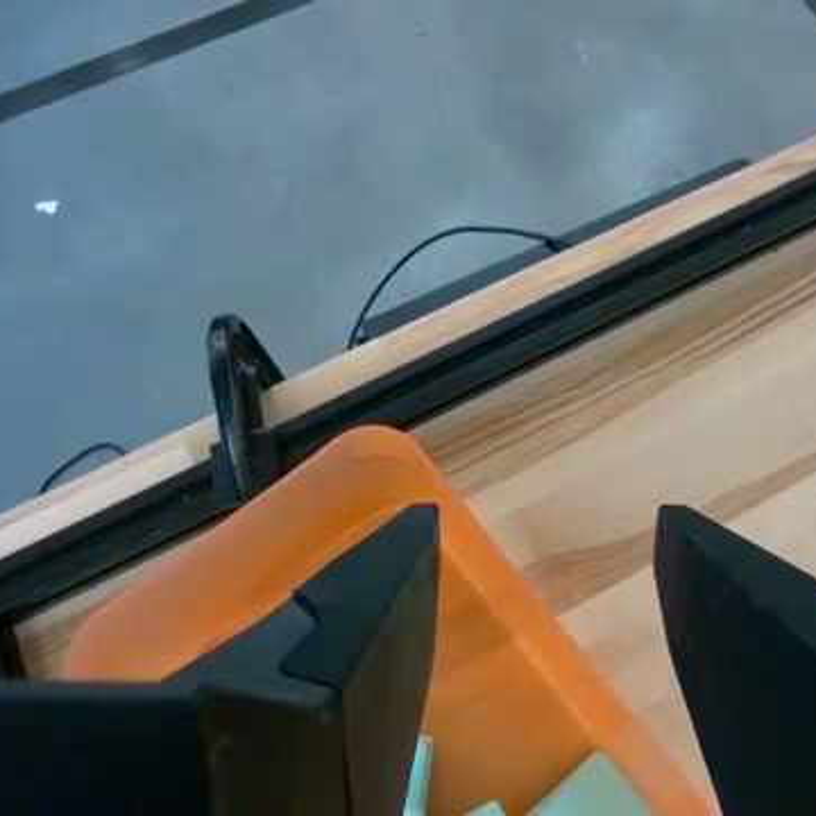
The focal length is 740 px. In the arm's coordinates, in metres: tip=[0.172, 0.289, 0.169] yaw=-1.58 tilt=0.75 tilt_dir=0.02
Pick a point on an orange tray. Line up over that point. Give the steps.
Orange tray: pixel (524, 710)
Spot straight below the gripper: (533, 653)
Offset right in the image ≈ -0.004 m
Offset up in the image ≈ -0.020 m
Image right, in the arm's axes = (cos(yaw), sin(yaw)) = (cos(-1.58), sin(-1.58)) = (-0.009, -1.000)
Image up, in the arm's axes = (-sin(yaw), cos(yaw)) = (1.000, -0.009)
Move = offset right × image right + offset up × image up = -0.004 × (-0.009, -1.000) + (-0.020) × (1.000, -0.009) = (-0.020, 0.004) m
New position = tip + move = (0.172, 0.289) + (-0.020, 0.004) = (0.152, 0.293) m
Length of the move = √((-0.020)² + 0.004²) = 0.02040 m
Lined up before moving (within 0.02 m)? 0.02040 ≥ 0.02, so no
